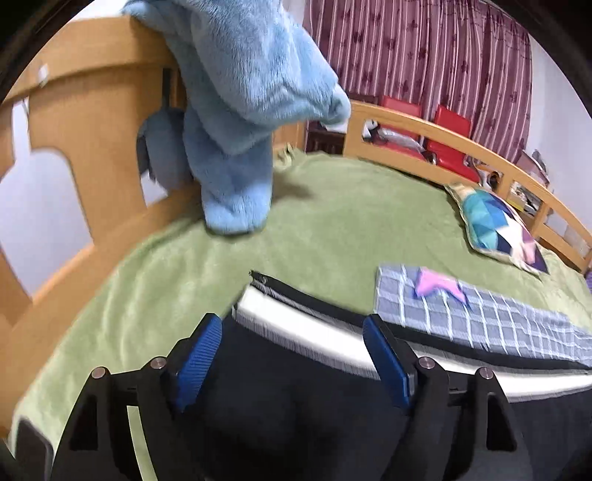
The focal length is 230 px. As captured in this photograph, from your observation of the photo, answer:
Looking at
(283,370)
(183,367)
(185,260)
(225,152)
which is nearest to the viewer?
(183,367)

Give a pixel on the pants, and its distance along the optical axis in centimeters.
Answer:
(296, 406), 17.6 centimeters

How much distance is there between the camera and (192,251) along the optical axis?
32.9cm

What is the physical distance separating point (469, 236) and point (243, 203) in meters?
0.540

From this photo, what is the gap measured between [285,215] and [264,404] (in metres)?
0.352

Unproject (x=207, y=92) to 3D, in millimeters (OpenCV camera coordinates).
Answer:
(-121, -235, 244)

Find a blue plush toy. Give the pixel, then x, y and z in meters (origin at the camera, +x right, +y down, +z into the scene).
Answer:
[240,93], at (-0.065, -0.206, 0.225)

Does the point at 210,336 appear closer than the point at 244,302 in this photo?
Yes

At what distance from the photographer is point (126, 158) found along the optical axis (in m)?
0.245

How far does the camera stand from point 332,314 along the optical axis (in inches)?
10.23

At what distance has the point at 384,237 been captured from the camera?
0.426 metres

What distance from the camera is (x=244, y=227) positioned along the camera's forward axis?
36.4 cm

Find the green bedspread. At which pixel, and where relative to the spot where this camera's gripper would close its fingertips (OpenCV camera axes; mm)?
(333, 222), offset (82, -106, 320)

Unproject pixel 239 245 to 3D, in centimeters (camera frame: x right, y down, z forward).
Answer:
(-8.5, -1.9, 35.8)

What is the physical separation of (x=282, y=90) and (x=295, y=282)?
270 millimetres

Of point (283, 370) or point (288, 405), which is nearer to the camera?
point (288, 405)

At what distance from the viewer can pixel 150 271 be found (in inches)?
11.02

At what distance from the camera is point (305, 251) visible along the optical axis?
0.368 m

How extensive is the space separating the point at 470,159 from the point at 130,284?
7.501ft

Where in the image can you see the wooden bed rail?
(92, 111)

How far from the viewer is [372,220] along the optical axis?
1.563ft
